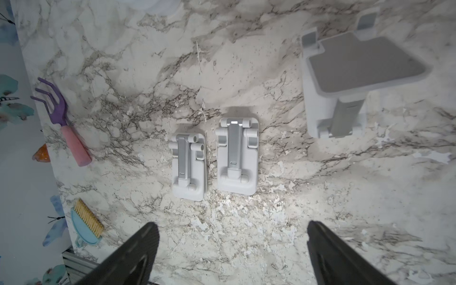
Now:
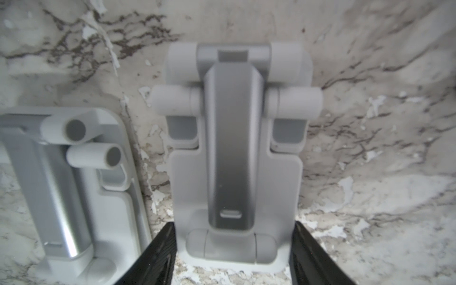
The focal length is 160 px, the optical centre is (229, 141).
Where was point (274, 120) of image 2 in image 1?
[249, 137]
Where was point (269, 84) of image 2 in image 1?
[244, 128]
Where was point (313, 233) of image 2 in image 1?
[271, 187]
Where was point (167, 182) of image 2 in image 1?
[215, 160]
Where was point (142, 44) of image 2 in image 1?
[213, 116]
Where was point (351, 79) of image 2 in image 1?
[274, 126]
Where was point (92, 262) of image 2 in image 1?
[189, 184]
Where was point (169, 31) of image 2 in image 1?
[220, 113]
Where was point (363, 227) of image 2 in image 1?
[293, 186]
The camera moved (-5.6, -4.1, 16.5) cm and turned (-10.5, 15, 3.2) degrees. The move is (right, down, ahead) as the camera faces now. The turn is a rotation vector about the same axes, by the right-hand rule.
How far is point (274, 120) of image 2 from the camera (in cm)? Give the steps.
In image 1: (249, 137)
Lens distortion: small
Without the rotation = (249, 137) rotated by (10.5, -15, -3.2) degrees = (206, 107)
Disparity in x = 206 - 274 = -68 px
Pixels from centre = 206 - 229 = -23 px
Depth = (focal length · move right - pixels from centre · move ahead) / disparity = (160 · (-5.6) - (-23) · 16.5) / (-68) = (-896 - (-379.5)) / (-68) = -516.5 / (-68) = 7.6 cm
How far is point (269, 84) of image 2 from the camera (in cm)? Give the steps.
In image 1: (244, 128)
Lens distortion: small
Without the rotation = (244, 128) rotated by (10.5, -15, -3.2) degrees = (200, 98)
Disparity in x = 200 - 269 = -69 px
Pixels from centre = 200 - 229 = -29 px
Depth = (focal length · move right - pixels from centre · move ahead) / disparity = (160 · (-5.6) - (-29) · 16.5) / (-69) = (-896 - (-478.5)) / (-69) = -417.5 / (-69) = 6.1 cm
